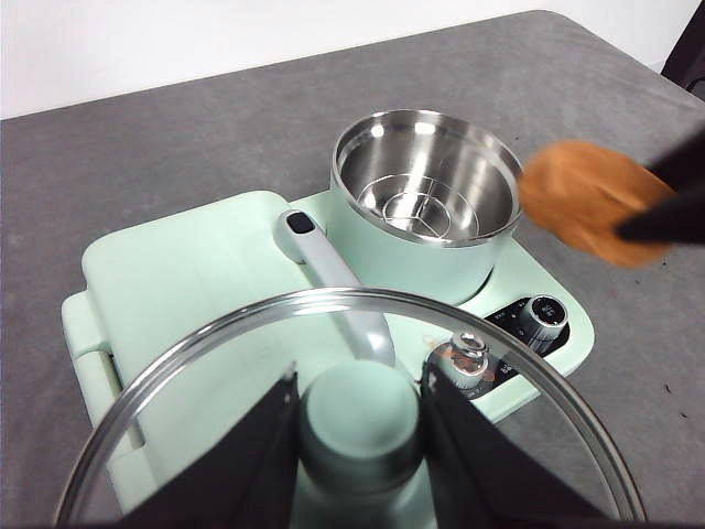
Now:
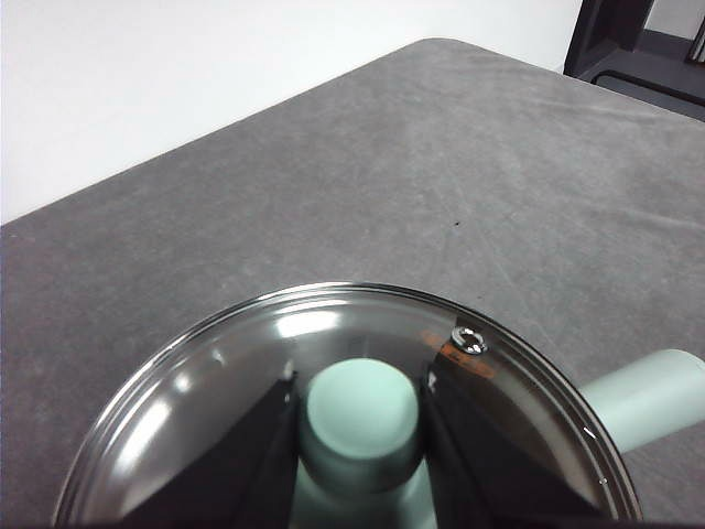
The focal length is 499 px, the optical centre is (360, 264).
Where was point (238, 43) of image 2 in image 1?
out of view
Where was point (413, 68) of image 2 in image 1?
[522, 30]
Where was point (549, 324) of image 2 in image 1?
hidden
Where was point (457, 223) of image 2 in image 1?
[517, 138]
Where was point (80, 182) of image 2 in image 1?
[282, 56]
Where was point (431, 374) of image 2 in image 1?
on the gripper
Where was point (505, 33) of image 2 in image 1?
[611, 20]
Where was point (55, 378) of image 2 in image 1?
[267, 155]
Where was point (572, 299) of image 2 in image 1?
hidden
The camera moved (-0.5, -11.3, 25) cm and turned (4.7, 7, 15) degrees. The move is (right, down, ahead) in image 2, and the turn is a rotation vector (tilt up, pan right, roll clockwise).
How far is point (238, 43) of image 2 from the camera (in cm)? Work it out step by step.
Match in image 1: out of view, so can't triangulate
Depth: about 52.5 cm
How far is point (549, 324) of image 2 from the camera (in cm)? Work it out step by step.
Match in image 1: hidden, so can't triangulate
Depth: about 37.4 cm
